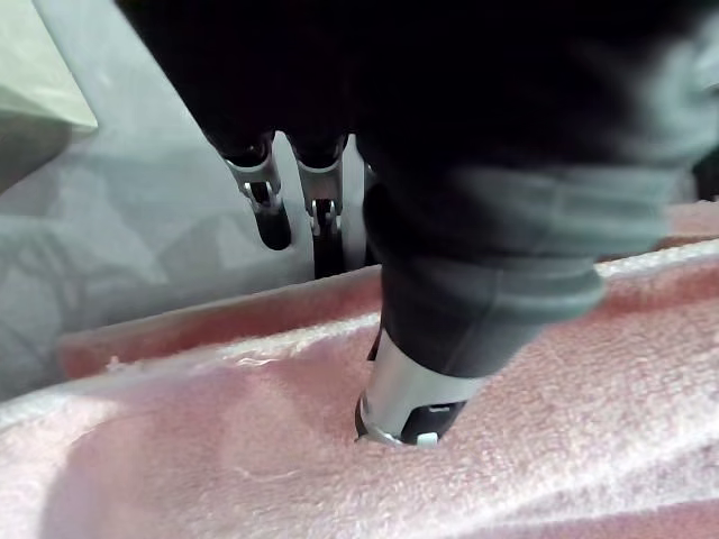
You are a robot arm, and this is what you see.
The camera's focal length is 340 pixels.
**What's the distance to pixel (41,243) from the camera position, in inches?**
Approximately 5.8 inches.

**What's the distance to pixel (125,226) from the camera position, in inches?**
Approximately 5.8 inches.

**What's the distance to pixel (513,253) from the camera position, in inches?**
Approximately 2.2 inches.

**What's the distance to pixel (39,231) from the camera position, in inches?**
Approximately 5.7 inches.

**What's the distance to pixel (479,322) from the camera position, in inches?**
Approximately 2.5 inches.

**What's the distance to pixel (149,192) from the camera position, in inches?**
Approximately 5.6 inches.

